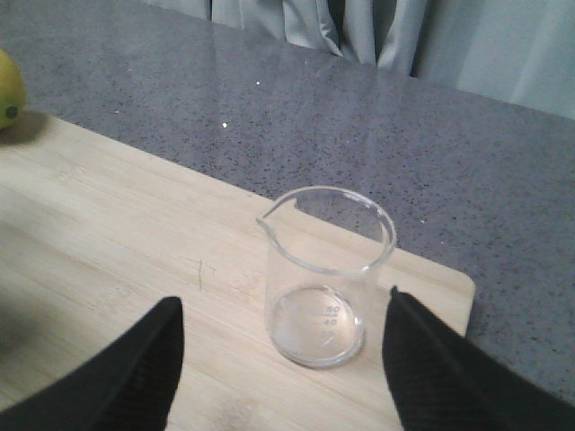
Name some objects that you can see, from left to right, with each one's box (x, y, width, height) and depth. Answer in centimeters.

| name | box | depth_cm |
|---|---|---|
| wooden board | [0, 111, 473, 320] | 23.6 |
| yellow fruit | [0, 48, 25, 80] | 28.3 |
| gray curtain | [143, 0, 432, 119] | 46.1 |

